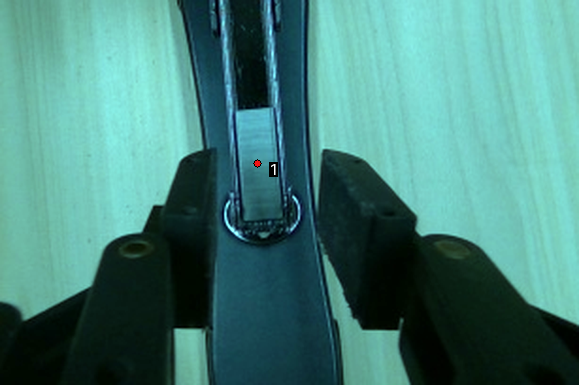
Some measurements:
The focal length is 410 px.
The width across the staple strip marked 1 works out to 0.011 metres.
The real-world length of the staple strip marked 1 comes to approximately 0.034 metres.
